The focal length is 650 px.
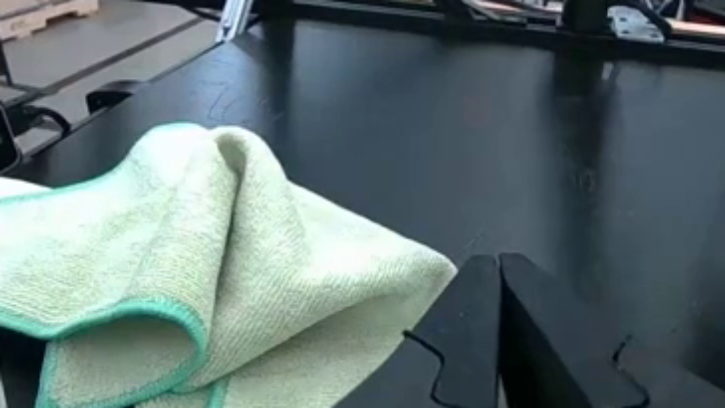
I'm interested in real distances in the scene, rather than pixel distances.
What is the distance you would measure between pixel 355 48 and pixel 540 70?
19.1 centimetres

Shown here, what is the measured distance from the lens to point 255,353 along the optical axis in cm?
27.0

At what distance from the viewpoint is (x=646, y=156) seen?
471 millimetres

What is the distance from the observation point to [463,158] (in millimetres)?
463

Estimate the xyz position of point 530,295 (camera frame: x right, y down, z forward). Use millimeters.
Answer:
(23, 12, 86)

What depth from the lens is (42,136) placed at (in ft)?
1.548

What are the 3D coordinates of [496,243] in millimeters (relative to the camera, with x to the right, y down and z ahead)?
(80, 23, 374)

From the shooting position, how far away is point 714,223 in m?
0.395

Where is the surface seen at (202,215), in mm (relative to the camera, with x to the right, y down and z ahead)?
(-64, 4, 272)

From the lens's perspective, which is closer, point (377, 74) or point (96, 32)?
point (377, 74)

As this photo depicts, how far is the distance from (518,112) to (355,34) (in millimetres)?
245

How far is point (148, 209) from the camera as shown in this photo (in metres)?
0.317

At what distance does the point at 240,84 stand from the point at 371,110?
4.85 inches

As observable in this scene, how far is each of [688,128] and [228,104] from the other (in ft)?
1.259

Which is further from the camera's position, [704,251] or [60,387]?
[704,251]

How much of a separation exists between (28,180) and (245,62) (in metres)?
0.246

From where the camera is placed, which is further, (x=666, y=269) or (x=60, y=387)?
(x=666, y=269)

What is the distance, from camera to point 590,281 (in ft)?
1.133

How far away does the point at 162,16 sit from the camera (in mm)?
3605

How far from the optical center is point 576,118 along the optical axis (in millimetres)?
530

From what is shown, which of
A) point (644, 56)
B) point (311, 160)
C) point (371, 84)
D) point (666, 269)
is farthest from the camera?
point (644, 56)

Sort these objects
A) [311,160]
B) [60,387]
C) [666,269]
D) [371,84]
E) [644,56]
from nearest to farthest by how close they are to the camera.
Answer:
[60,387], [666,269], [311,160], [371,84], [644,56]

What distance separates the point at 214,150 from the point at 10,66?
3.047 metres
